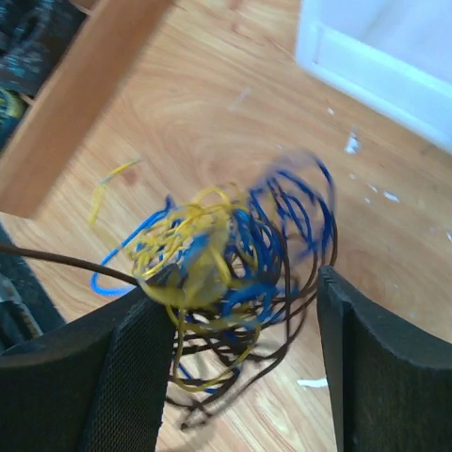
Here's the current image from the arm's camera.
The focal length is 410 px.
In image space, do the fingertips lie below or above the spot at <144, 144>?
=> Below.
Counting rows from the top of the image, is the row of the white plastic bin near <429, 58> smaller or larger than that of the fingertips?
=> Smaller.
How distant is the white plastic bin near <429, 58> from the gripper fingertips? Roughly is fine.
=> 18 cm.
